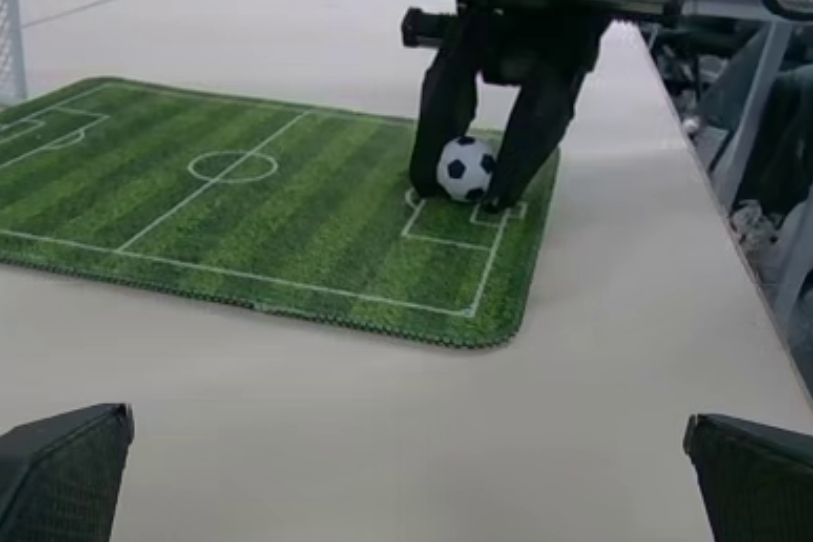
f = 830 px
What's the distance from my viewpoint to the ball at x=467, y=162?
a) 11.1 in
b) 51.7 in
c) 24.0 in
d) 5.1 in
a

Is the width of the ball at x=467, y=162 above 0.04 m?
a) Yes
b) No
b

